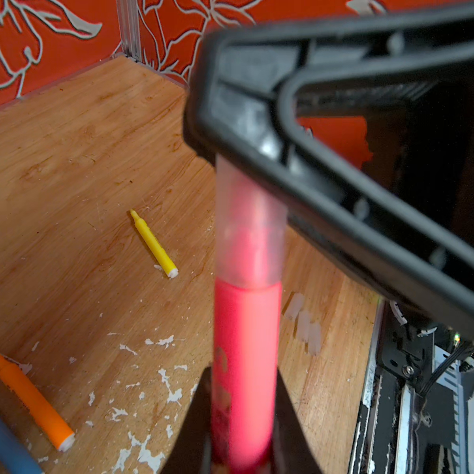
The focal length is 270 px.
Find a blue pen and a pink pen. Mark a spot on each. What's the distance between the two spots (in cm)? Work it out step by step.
Blue pen: at (8, 448), depth ≈ 23.7 cm
Pink pen: at (250, 214), depth ≈ 5.2 cm
Offset in the image plane ≈ 27.6 cm
Depth offset = 23.7 − 5.2 = 18.5 cm
Straight-line distance = √(offset in the image plane² + depth offset²) = √(27.6² + 18.5²) = 33.2 cm
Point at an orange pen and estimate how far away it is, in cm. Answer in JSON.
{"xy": [60, 433], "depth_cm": 24.8}
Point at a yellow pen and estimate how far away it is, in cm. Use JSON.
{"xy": [168, 267], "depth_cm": 35.9}
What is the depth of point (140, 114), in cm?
54.1
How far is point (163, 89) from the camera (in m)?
0.605
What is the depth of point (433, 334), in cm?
38.7
